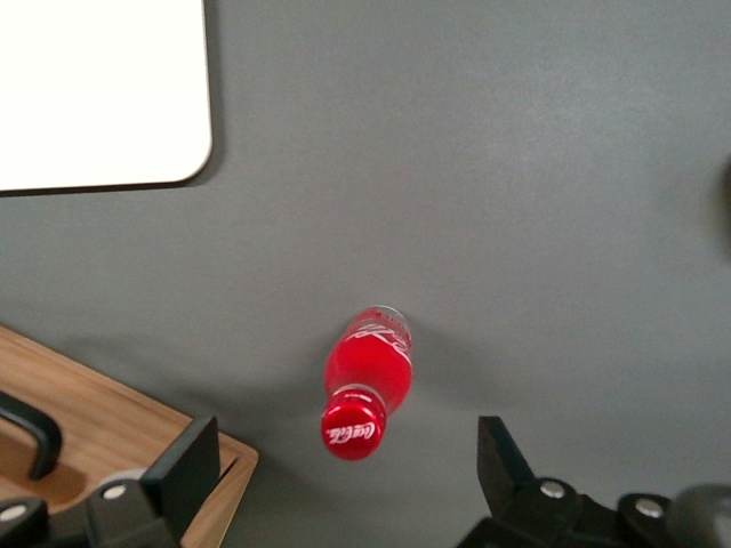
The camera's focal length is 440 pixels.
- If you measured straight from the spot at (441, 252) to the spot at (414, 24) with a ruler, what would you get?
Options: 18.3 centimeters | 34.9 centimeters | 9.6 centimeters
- 18.3 centimeters
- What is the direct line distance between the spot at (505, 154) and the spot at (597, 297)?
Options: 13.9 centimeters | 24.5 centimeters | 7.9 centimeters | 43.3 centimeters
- 13.9 centimeters
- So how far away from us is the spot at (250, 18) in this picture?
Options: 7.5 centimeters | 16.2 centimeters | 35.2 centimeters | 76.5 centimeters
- 35.2 centimeters
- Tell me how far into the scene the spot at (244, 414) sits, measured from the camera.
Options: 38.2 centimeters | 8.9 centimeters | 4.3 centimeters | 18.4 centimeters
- 38.2 centimeters
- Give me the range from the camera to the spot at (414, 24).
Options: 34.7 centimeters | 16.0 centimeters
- 34.7 centimeters
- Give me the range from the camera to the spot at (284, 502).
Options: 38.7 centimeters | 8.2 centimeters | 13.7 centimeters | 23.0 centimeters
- 38.7 centimeters
